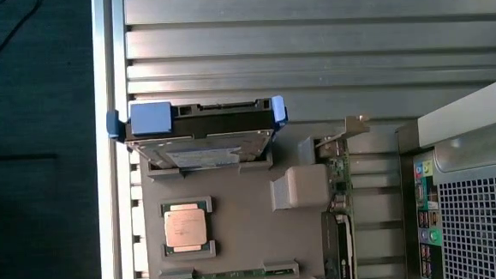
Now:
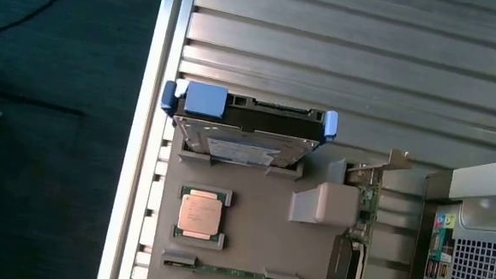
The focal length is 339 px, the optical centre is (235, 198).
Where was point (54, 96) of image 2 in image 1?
[24, 146]
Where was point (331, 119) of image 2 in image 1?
[278, 104]
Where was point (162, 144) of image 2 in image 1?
[131, 169]
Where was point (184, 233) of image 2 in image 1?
[175, 250]
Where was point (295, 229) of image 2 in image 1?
[282, 217]
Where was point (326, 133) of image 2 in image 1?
[277, 119]
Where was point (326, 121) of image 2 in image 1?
[274, 107]
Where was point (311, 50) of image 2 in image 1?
[252, 38]
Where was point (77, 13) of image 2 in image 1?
[24, 58]
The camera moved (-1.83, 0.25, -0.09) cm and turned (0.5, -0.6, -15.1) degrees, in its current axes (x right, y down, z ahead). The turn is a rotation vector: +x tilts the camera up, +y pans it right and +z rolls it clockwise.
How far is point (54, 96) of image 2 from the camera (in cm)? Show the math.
In image 1: (24, 146)
Lens distortion: small
Without the rotation = (24, 146) rotated by (-0.5, 0.6, 15.1) degrees = (49, 97)
Disparity in x = 49 - 54 = -5 px, too small to triangulate
Depth by eye ~ 125.0 cm
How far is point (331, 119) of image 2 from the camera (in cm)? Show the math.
In image 1: (278, 104)
Lens distortion: small
Without the rotation = (278, 104) rotated by (-0.5, 0.6, 15.1) degrees = (304, 122)
Disparity in x = 304 - 331 = -27 px
Pixels from centre = 304 - 235 = 69 px
Depth = (focal length * move right - pixels from centre * move ahead) / disparity = (339 * (-1.83) - 69 * (-0.09)) / (-27) = (-620.37 - (-6.21)) / (-27) = -614.16 / (-27) = 22.7 cm
